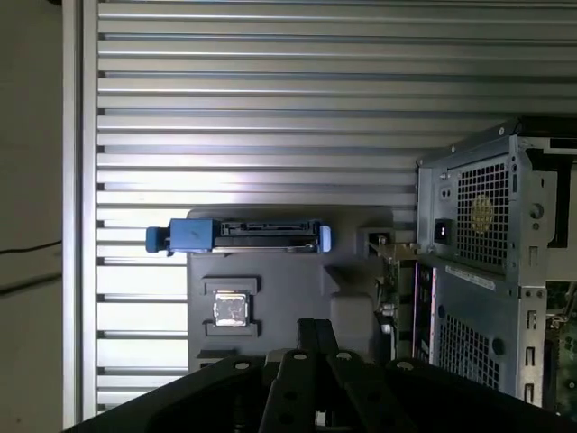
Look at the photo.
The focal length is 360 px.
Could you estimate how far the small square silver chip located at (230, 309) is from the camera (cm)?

36.0 cm.

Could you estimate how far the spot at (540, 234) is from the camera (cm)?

20.9 cm.

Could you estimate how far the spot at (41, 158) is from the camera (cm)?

116.4 cm.

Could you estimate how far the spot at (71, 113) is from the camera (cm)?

37.2 cm.

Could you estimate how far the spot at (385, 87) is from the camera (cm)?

37.7 cm.

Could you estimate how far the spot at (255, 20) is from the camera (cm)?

37.5 cm.

